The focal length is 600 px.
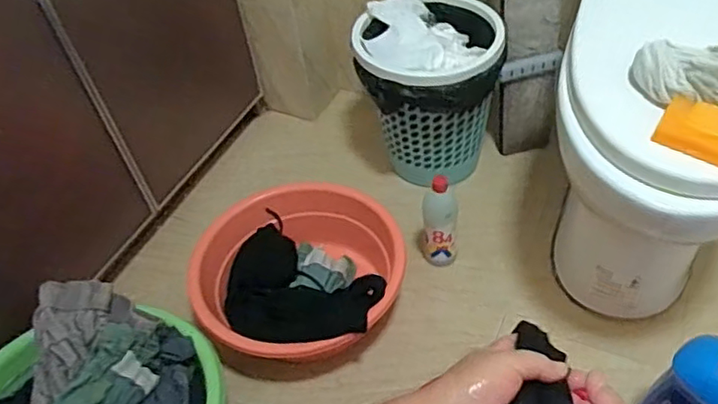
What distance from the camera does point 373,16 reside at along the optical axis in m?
1.12

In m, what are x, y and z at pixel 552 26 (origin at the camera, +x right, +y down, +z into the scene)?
(0.361, -0.320, 1.096)

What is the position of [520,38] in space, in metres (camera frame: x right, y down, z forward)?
(0.300, -0.294, 1.089)

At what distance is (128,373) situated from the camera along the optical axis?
0.83m

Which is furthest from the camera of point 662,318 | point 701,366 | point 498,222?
point 498,222

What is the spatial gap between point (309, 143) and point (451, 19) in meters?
0.39

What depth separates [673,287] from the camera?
0.94 m

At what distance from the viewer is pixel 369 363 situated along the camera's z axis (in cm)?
97.0

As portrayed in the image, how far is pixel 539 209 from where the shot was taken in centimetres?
111.8

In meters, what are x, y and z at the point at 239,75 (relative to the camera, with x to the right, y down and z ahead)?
(-0.230, -0.249, 1.291)

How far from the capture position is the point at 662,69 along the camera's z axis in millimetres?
679

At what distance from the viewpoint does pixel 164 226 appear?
1195mm

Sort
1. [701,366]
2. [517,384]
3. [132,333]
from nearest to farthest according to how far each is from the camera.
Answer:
1. [517,384]
2. [701,366]
3. [132,333]

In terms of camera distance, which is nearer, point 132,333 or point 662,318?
point 132,333

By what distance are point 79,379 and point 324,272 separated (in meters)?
0.38

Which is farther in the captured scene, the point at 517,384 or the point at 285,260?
the point at 285,260

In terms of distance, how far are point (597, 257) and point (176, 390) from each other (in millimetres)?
669

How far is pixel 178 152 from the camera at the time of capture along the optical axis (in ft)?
4.10

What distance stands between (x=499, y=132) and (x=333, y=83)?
1.274ft

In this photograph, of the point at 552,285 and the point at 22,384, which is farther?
the point at 552,285

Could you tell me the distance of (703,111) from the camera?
2.044ft

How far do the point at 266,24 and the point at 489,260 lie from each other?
63.3cm

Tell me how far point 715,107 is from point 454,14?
2.072 feet
